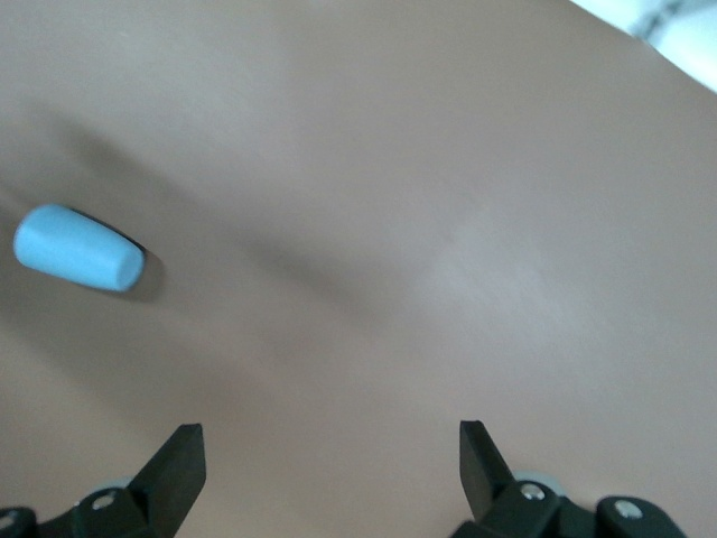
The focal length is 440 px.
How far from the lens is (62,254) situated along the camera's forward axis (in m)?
0.459

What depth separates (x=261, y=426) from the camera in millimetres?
507

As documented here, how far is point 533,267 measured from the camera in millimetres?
466

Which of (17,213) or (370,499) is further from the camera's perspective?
(17,213)

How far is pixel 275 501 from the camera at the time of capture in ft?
1.667

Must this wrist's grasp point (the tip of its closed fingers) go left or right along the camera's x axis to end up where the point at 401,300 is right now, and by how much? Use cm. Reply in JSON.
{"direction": "right", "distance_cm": 5.6}

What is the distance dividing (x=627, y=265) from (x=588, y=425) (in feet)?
0.580

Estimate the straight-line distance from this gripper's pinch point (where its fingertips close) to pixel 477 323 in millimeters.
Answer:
340

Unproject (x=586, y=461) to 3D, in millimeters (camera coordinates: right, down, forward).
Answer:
(244, 206, 465)

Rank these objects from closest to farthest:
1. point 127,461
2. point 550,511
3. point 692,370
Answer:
point 550,511 → point 692,370 → point 127,461

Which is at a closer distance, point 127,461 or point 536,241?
point 536,241

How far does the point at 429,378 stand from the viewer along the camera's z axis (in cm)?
48.3

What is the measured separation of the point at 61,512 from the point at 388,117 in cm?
62.6

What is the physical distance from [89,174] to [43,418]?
1.024 ft

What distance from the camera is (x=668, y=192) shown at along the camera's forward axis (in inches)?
17.59

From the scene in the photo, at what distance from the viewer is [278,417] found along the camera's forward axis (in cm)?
50.5

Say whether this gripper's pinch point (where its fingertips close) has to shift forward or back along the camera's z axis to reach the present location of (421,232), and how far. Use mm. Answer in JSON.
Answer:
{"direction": "forward", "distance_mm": 315}

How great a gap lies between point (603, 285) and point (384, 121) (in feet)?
0.966

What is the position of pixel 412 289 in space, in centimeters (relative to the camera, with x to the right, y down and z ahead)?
(5.7, 2.1, 48.2)

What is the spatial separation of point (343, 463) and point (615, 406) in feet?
1.001

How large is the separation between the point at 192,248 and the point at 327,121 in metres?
0.217

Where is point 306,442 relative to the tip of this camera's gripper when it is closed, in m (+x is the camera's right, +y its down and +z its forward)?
(-0.053, 0.139, 0.338)

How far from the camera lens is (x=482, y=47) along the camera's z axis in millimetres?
465

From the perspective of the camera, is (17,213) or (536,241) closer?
(536,241)

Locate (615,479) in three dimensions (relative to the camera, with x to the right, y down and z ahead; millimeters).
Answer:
(274, 225, 462)

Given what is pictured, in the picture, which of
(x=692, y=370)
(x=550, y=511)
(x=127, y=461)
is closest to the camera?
(x=550, y=511)

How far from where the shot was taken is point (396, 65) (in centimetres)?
47.7
